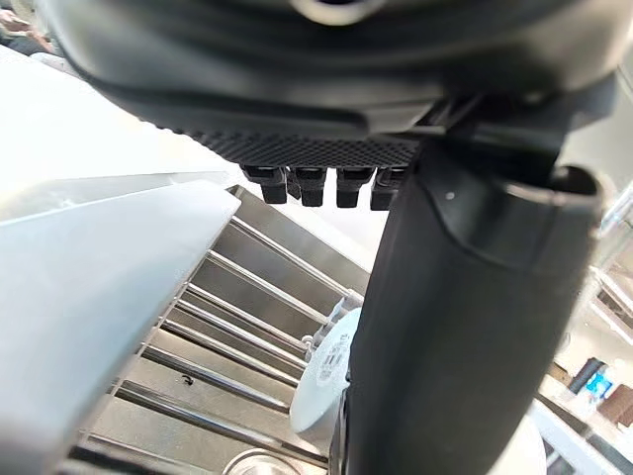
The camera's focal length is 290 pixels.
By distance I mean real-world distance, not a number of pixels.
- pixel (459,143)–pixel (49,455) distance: 0.07 meters
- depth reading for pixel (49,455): 0.04 meters
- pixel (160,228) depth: 0.10 meters
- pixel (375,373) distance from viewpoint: 0.06 meters
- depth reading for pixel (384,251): 0.06 meters
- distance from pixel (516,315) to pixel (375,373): 0.03 meters
